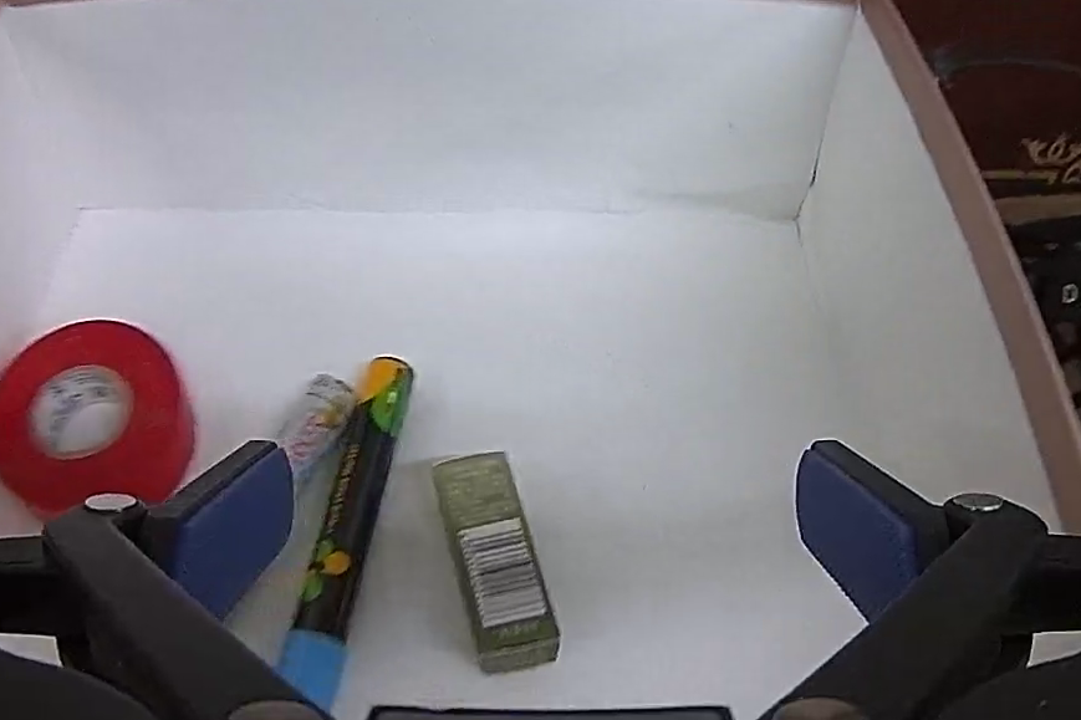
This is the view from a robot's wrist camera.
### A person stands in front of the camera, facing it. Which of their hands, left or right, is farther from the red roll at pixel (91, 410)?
Left.

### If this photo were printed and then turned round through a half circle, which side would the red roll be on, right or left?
Right.

